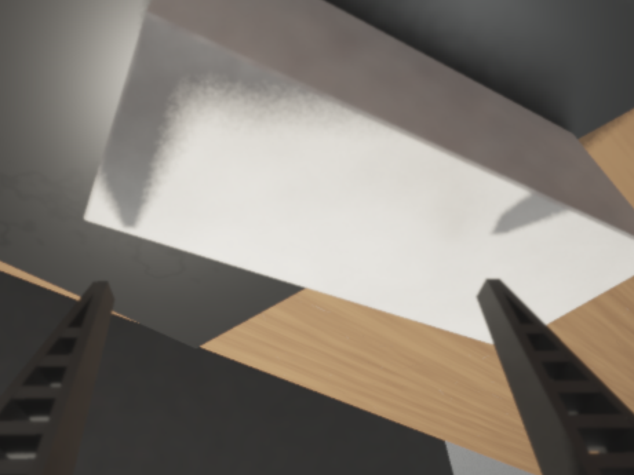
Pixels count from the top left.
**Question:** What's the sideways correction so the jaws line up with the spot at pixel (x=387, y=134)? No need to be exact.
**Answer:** 2 cm to the right or so.

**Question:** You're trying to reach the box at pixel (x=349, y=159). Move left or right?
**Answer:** The box at pixel (x=349, y=159)? right.

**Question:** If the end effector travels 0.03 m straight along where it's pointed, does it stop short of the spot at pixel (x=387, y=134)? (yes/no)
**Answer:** No

